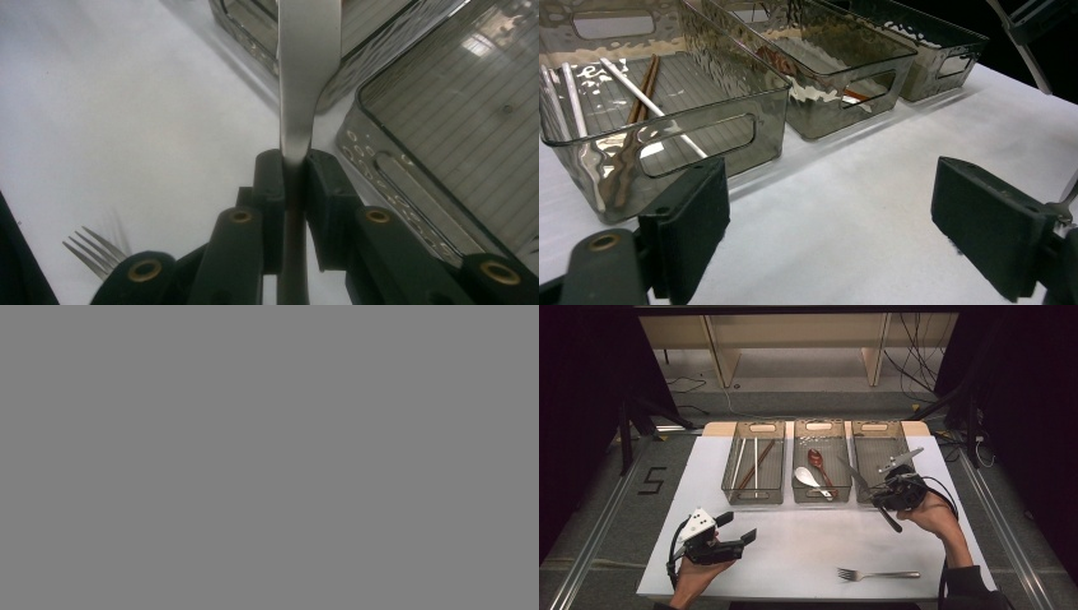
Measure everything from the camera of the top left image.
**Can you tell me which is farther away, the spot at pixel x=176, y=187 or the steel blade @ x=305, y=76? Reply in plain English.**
The spot at pixel x=176, y=187 is further.

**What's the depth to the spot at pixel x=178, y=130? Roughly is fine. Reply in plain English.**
Estimated at 24 cm.

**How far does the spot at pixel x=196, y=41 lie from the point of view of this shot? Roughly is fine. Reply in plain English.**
27 cm.

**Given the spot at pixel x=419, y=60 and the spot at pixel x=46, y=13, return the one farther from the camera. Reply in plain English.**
the spot at pixel x=46, y=13

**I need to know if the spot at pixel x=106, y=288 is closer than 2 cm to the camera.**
no

